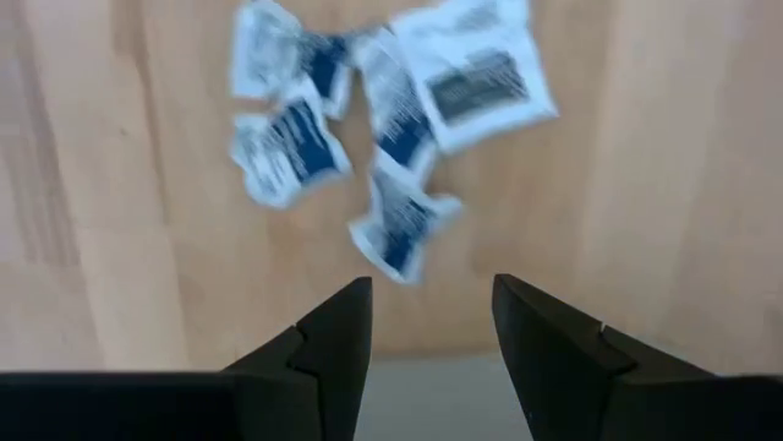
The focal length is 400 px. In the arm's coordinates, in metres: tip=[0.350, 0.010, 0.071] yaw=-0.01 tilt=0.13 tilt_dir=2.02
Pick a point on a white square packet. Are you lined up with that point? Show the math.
White square packet: at (466, 38)
Going straight down, the gripper lands at: (425, 228)
Gap right in the image ~ 0.014 m
Gap up in the image ~ 0.076 m
Image right, in the arm's axes = (cos(yaw), sin(yaw)) = (cos(-0.01), sin(-0.01)) = (1.000, -0.010)
Image up, in the arm's axes = (-sin(yaw), cos(yaw)) = (0.010, 1.000)
Move = gap right * image right + gap up * image up = 0.014 * (1.000, -0.010) + 0.076 * (0.010, 1.000) = (0.015, 0.076) m
Target = tip + move = (0.350, 0.010) + (0.015, 0.076) = (0.365, 0.086) m
Distance to move = sqrt(0.015**2 + 0.076**2) = 0.077 m
Lined up (within 0.02 m)? 0.077 >= 0.02, so no
